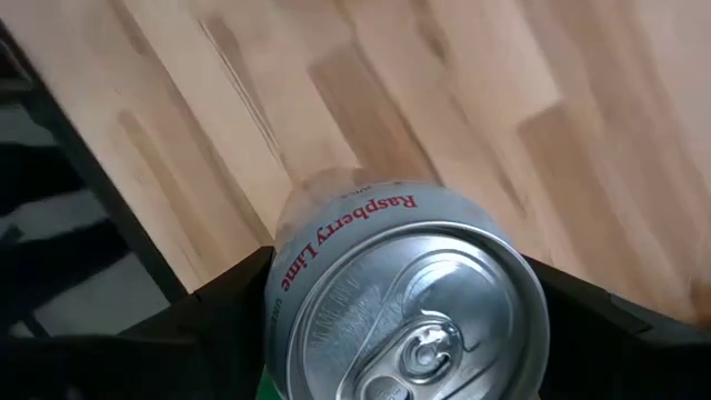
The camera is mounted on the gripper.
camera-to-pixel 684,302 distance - 0.232 meters
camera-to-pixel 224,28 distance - 0.242 meters
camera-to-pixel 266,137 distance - 0.253 meters
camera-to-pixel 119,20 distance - 0.254 meters
